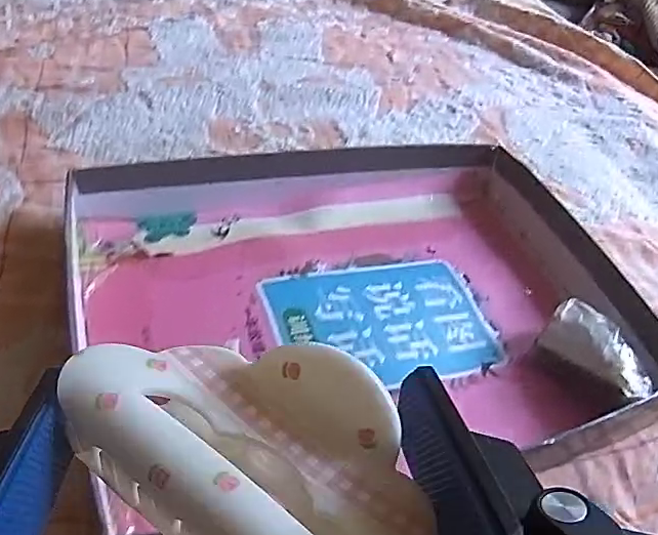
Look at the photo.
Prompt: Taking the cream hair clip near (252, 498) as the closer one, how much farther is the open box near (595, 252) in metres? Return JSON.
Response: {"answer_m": 0.28}

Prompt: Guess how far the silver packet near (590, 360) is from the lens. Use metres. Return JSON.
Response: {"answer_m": 0.31}

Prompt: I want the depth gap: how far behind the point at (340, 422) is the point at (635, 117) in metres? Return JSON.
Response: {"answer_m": 0.51}

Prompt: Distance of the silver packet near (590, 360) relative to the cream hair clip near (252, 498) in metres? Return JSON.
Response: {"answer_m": 0.27}

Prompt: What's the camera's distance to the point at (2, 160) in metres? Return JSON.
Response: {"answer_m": 0.39}

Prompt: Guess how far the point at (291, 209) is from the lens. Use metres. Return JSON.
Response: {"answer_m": 0.40}

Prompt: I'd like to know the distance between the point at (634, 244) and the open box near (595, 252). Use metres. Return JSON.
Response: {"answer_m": 0.09}

